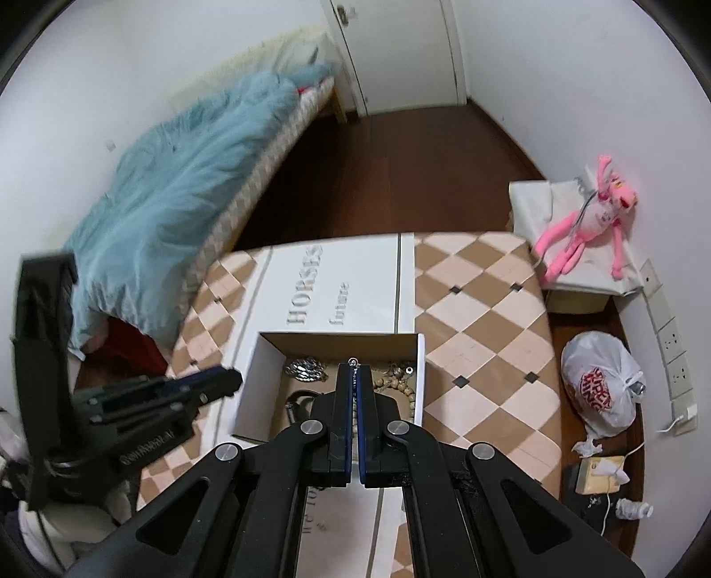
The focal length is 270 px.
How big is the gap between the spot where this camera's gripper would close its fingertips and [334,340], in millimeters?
147

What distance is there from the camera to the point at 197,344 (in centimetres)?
40.0

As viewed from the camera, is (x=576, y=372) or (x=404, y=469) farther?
(x=576, y=372)

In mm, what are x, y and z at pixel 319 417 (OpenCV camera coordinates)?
(-12, 40, 89)

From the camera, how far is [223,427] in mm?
308

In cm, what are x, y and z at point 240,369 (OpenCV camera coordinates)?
(-15.7, 9.3, 35.1)

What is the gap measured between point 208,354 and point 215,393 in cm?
26.5

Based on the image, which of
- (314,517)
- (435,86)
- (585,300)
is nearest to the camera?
(314,517)

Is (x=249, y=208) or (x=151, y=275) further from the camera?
(x=249, y=208)

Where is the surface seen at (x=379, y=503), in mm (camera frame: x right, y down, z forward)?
(26, 203, 221)

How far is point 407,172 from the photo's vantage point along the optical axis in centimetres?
126.8

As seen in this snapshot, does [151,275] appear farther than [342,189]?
No

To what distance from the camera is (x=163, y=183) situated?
2.262 ft

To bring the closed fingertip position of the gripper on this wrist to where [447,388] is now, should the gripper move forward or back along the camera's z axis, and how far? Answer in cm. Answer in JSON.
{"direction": "forward", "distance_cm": 14.2}

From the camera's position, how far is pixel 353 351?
29.3cm

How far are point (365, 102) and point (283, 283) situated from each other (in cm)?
215.9

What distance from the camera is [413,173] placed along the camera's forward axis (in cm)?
124.9

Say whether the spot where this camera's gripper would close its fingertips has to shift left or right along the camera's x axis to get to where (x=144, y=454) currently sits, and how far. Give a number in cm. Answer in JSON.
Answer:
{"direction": "left", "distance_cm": 9.1}

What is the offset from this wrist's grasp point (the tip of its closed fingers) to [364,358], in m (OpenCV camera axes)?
(0.012, 0.027, 0.175)

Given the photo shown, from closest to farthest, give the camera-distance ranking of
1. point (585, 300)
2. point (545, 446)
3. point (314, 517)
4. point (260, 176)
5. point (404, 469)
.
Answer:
point (404, 469) < point (545, 446) < point (314, 517) < point (585, 300) < point (260, 176)

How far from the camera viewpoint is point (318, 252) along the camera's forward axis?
43.6cm

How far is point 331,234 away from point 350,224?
0.093 m

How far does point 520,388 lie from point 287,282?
0.352m

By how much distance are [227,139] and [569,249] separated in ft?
3.385

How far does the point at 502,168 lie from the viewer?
1.132m

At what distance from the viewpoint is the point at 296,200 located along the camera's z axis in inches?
54.08

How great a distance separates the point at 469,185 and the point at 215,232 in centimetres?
108.5
